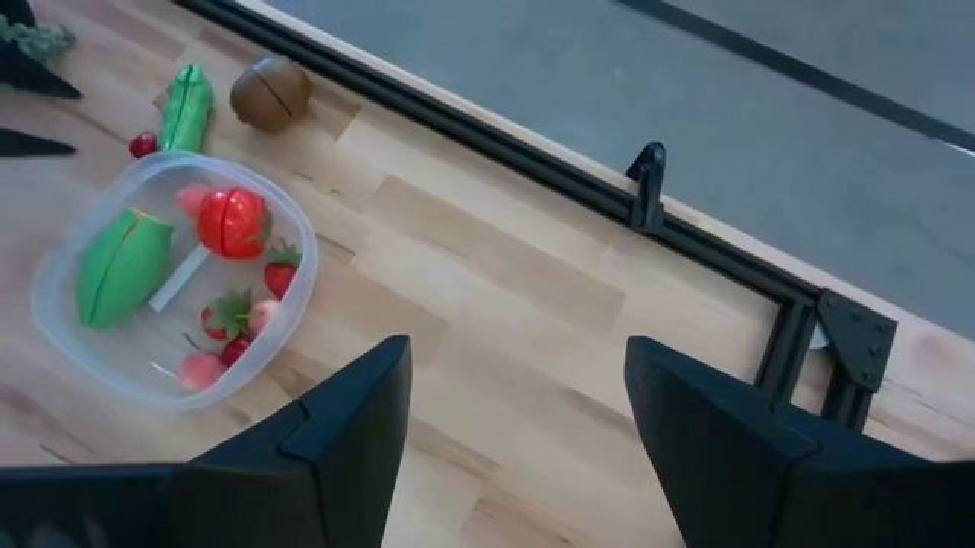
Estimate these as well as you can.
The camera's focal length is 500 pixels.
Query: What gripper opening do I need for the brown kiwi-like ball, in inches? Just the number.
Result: 2.5
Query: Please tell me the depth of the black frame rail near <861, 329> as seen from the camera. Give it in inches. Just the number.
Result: 14.5
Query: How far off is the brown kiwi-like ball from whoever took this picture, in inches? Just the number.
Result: 15.4
